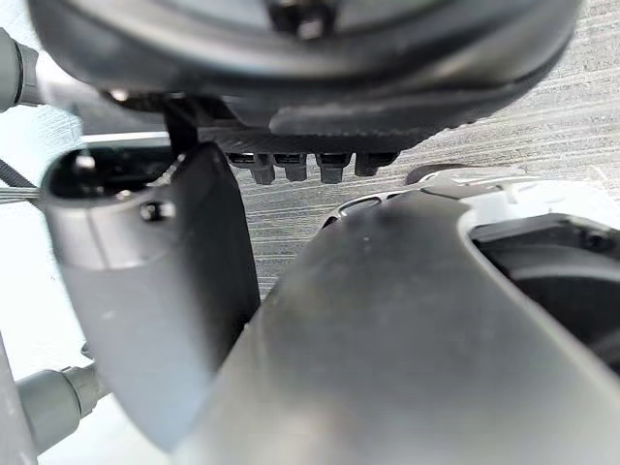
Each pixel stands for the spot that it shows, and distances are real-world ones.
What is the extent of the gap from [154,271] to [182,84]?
3.1cm

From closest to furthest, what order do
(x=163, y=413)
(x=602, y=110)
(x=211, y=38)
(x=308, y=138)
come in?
1. (x=211, y=38)
2. (x=163, y=413)
3. (x=308, y=138)
4. (x=602, y=110)

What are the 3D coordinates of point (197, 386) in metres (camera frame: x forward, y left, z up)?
(0.059, 0.024, -0.031)

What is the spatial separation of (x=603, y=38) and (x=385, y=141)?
586 millimetres

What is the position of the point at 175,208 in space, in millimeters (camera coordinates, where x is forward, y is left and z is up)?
(49, 24, 4)

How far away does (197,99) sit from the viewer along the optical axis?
0.055 metres

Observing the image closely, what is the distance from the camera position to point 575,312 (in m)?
0.063

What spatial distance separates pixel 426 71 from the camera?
46 mm

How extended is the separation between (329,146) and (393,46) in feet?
0.147

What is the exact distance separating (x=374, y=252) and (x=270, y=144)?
0.136 feet

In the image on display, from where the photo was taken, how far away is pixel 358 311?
66 millimetres

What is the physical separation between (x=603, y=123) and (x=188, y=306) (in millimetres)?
623

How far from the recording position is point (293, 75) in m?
0.045

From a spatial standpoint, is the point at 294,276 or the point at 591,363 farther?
the point at 294,276

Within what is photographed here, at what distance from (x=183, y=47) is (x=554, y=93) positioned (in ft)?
1.962

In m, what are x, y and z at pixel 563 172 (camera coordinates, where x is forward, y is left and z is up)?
(0.464, -0.397, 0.099)

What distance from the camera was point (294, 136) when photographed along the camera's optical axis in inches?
3.15

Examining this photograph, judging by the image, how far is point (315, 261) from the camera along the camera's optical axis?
8.4 cm

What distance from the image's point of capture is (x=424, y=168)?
0.544 m

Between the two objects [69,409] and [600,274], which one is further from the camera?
[69,409]

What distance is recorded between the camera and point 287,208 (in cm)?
67.2

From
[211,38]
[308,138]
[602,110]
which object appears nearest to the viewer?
[211,38]

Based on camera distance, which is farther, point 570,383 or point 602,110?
point 602,110
